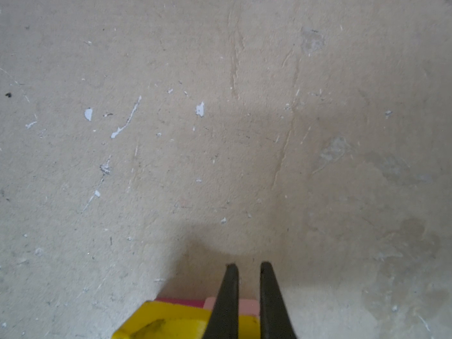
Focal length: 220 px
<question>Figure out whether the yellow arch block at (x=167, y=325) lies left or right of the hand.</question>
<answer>left</answer>
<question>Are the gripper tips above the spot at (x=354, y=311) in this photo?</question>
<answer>yes</answer>
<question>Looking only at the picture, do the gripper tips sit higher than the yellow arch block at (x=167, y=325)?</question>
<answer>yes</answer>
